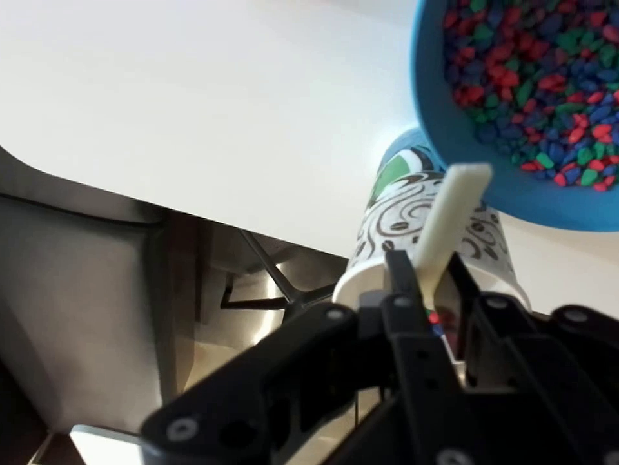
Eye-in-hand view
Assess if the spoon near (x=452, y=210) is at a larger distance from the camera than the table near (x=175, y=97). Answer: no
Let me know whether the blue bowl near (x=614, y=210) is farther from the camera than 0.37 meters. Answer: no
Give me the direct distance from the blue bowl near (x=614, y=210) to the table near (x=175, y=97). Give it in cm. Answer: 24.7
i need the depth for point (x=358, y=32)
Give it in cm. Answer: 23.9
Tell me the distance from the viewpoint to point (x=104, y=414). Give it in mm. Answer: 1600
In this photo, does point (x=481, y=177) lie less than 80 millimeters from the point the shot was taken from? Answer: no
